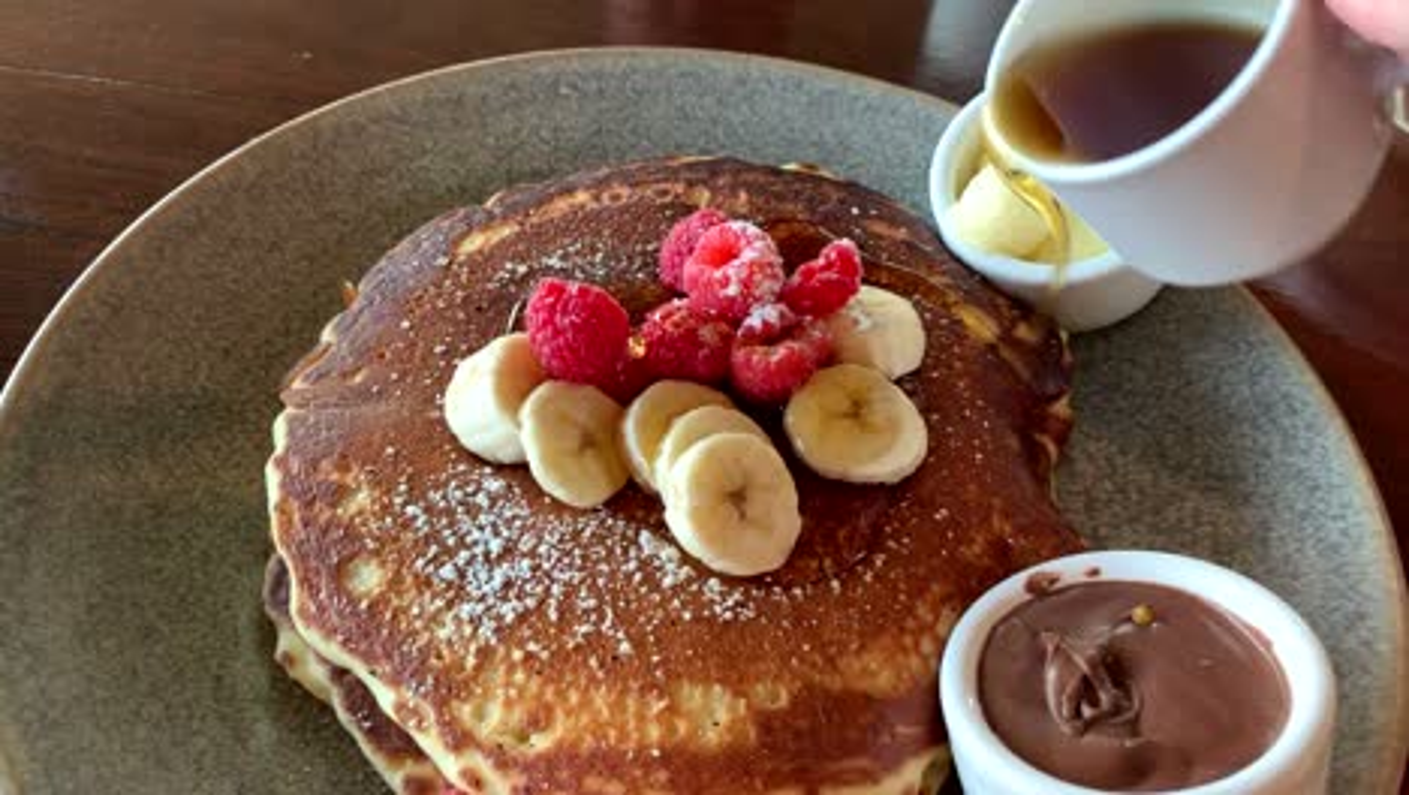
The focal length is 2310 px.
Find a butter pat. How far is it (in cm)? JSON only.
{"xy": [1016, 224], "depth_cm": 54.4}
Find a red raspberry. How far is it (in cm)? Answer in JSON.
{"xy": [579, 332], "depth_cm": 47.8}
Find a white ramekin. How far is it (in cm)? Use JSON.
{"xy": [1028, 278], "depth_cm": 54.2}
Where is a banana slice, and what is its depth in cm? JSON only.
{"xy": [733, 504], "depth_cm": 46.6}
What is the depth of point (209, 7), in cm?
64.7
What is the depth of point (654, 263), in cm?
52.4
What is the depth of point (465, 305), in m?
0.518
